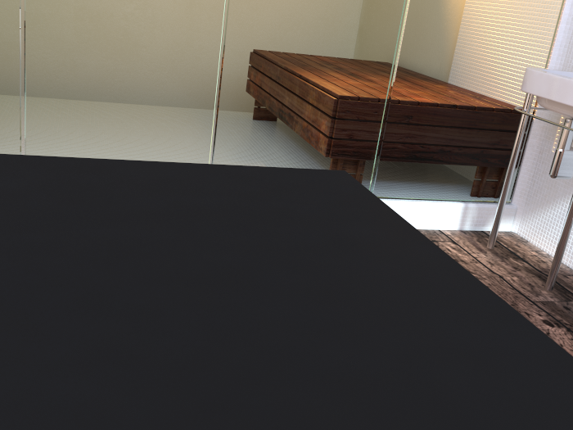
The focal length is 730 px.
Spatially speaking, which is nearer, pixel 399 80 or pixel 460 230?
pixel 399 80

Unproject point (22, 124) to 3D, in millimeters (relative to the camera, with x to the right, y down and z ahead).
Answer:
(-1315, -452, 3669)

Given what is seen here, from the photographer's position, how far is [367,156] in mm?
2986

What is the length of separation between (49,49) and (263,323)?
2403 millimetres

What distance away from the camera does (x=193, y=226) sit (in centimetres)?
50

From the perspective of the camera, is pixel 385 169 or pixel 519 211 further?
pixel 519 211

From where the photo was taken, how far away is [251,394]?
1.00 feet

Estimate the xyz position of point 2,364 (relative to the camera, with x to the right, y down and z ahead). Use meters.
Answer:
(-0.12, 0.06, 0.31)

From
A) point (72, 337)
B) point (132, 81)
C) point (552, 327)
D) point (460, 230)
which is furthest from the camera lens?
point (460, 230)

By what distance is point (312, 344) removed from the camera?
1.16ft

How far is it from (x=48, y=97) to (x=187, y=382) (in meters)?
2.47

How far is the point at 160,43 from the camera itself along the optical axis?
8.62 feet

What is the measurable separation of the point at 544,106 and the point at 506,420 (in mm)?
2537

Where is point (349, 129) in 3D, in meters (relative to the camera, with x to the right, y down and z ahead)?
(0.26, -0.34, 2.92)

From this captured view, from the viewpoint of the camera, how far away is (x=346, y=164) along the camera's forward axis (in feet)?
9.76

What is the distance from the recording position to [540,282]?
106 inches

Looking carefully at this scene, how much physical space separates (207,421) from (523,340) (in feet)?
0.61

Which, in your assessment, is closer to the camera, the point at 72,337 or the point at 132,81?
the point at 72,337

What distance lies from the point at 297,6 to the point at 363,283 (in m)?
2.41

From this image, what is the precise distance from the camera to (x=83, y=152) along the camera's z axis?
270 centimetres

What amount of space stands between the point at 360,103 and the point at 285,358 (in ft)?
8.61

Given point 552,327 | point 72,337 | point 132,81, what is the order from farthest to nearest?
point 132,81 > point 552,327 > point 72,337

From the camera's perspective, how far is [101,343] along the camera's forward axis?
0.33m
